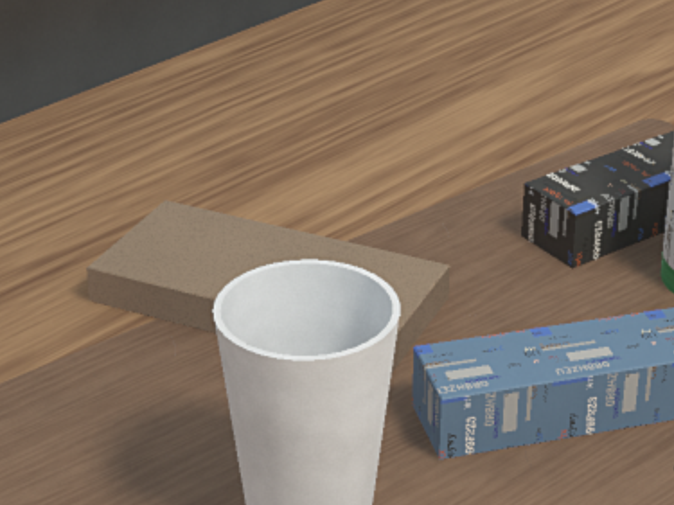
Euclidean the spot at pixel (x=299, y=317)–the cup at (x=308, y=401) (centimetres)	7.0
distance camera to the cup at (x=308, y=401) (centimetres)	68.6
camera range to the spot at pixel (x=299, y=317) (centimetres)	74.8
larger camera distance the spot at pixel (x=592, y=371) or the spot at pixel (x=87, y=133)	spot at pixel (x=87, y=133)
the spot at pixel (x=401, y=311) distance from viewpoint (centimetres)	87.0
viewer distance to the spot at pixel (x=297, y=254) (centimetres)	92.1
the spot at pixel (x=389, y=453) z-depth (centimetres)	80.3
